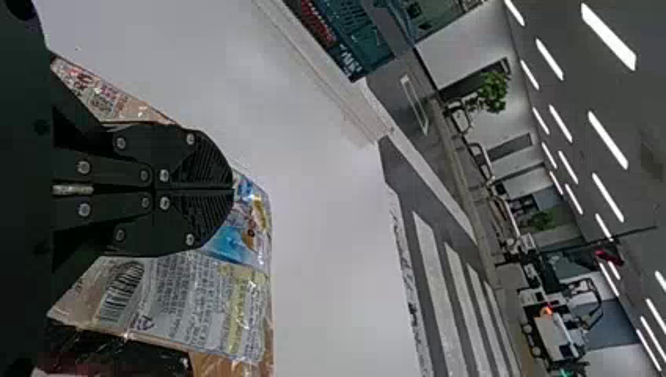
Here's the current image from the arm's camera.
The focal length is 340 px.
Could you estimate how far the surface at <483, 135> is from the camera? Give it in m.
9.19 metres
I want to know how far the surface at <519, 153> is from the camera. Give it in m.
9.10 metres
Between the surface at <478, 310> and the surface at <344, 237>, what's closest to the camera?
the surface at <344, 237>
Give the depth of the surface at <424, 267> relative to the camera. Give it in m.
3.18 metres
Using depth, how far is the surface at <519, 153> from the surface at <344, 237>? Give it in m.
9.95 metres
What's the camera's distance to the surface at <632, 225>? Give it in m.
6.68 metres
